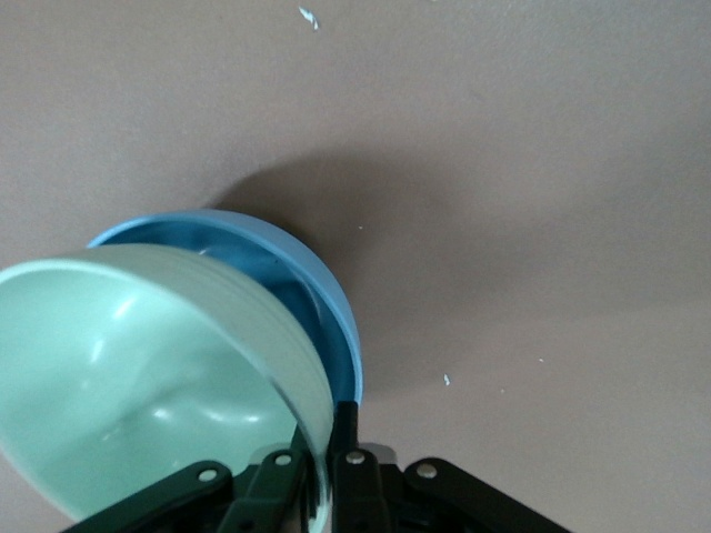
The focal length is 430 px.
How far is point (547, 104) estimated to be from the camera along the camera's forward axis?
0.542 feet

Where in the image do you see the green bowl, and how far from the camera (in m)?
(144,378), 0.191 m

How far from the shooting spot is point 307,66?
0.17 metres

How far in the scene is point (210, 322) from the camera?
115 millimetres

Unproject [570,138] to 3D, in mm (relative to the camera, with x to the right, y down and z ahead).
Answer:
(84, -51, 169)

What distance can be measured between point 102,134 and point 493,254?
0.19 meters

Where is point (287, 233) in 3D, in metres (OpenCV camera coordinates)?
(-0.032, -0.016, 0.196)

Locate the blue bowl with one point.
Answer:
(317,289)

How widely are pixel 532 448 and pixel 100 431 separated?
0.21m

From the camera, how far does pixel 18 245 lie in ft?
0.77

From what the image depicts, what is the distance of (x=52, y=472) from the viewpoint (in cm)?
16.3

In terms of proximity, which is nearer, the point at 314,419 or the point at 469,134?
the point at 314,419

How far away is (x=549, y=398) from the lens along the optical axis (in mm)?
220

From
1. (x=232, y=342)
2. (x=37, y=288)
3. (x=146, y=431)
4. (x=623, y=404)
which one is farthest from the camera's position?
(x=623, y=404)

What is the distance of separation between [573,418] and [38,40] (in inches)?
12.24

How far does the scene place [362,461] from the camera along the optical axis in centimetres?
11.5

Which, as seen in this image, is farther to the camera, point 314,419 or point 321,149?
point 321,149

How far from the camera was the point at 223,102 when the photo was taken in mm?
185

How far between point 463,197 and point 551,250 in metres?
0.05
